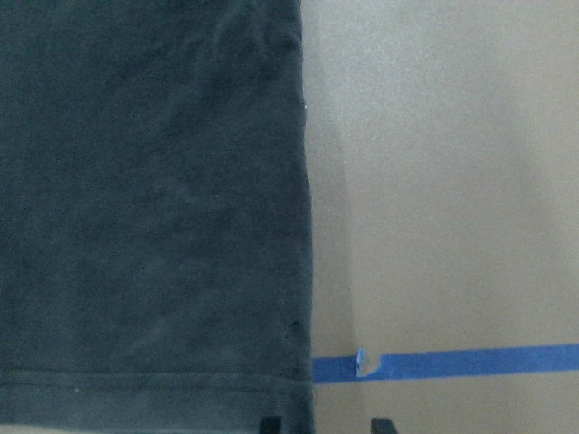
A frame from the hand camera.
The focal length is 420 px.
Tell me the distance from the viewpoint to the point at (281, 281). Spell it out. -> seventeen centimetres
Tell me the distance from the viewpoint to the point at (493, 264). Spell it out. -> eighteen centimetres
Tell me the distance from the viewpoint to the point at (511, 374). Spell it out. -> seventeen centimetres
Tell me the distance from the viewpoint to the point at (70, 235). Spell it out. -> nineteen centimetres
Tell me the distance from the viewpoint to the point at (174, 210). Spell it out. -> nineteen centimetres
